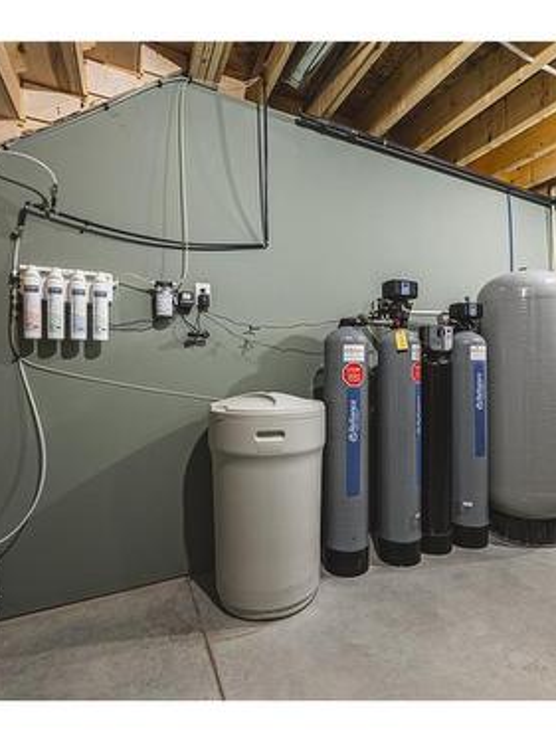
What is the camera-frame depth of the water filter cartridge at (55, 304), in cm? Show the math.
Edges: (55, 267), (55, 341)
Real span parallel to the image plane ~ 31.2 cm
Span in pixels = 341 - 267 = 74 px
Focal length ~ 400 px
Depth = focal length * real span / span in pixels = 400 * 31.2 / 74 = 168.6 cm
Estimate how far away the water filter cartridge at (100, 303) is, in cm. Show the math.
Edges: (102, 273), (102, 342)
Real span parallel to the image plane ~ 31.1 cm
Span in pixels = 342 - 273 = 69 px
Depth = focal length * real span / span in pixels = 400 * 31.1 / 69 = 180.3 cm
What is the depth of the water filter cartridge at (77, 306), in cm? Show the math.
Edges: (78, 271), (78, 341)
Real span parallel to the image plane ~ 30.6 cm
Span in pixels = 341 - 271 = 70 px
Depth = focal length * real span / span in pixels = 400 * 30.6 / 70 = 174.9 cm
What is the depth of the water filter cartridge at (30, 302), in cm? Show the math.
Edges: (32, 265), (31, 340)
Real span parallel to the image plane ~ 30.9 cm
Span in pixels = sqrt((32 - 31)**2 + (340 - 265)**2) = 75 px
Depth = focal length * real span / span in pixels = 400 * 30.9 / 75 = 164.8 cm
